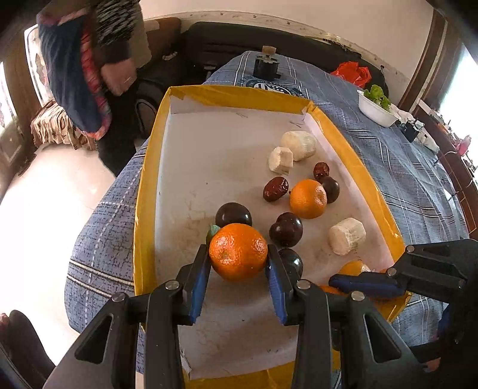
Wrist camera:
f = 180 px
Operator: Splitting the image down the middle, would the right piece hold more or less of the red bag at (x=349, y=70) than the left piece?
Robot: more
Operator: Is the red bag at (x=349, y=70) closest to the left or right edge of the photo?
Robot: right
